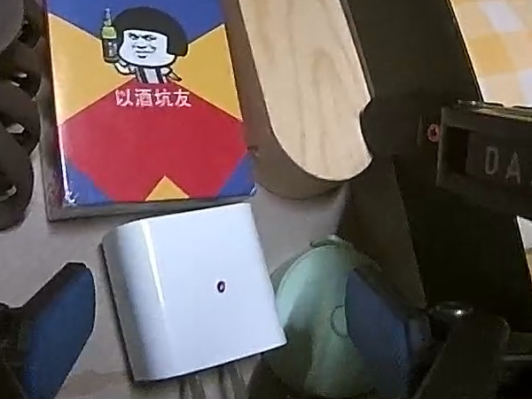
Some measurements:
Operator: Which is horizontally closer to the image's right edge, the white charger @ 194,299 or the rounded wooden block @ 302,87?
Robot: the rounded wooden block
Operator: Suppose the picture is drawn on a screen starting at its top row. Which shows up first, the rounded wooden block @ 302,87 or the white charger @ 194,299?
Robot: the rounded wooden block
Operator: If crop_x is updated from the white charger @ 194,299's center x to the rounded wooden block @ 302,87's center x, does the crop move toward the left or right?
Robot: right
